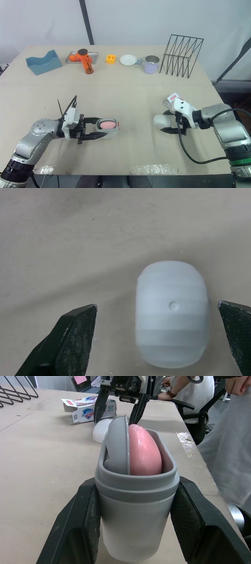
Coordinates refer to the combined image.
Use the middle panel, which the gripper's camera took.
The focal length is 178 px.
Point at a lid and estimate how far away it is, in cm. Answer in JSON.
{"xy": [173, 312], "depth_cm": 8.6}
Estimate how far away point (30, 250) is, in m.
0.13
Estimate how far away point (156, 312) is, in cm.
8.8
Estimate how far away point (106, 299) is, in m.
0.11
